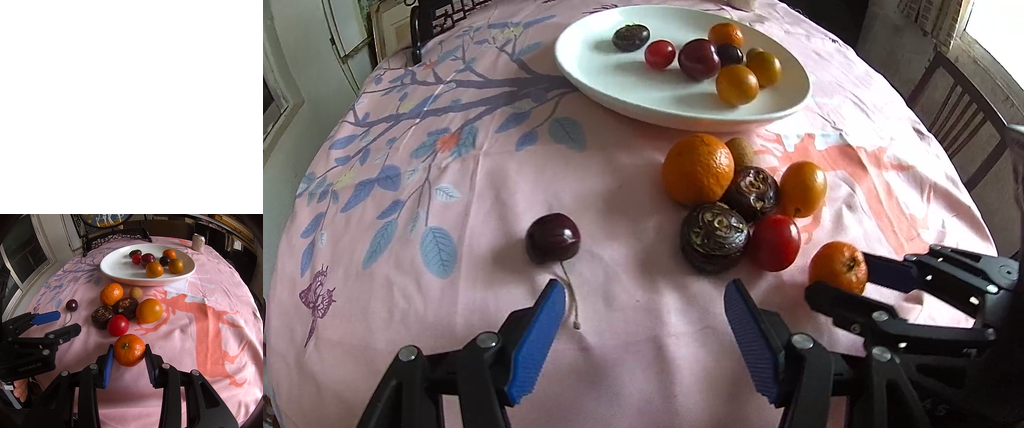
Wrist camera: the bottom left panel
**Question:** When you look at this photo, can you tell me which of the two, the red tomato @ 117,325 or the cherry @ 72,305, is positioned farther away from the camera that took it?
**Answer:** cherry

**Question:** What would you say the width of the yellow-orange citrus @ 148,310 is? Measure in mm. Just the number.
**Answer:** 40

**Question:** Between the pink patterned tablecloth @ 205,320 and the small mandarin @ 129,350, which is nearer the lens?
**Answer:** small mandarin

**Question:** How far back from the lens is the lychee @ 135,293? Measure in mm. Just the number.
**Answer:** 171

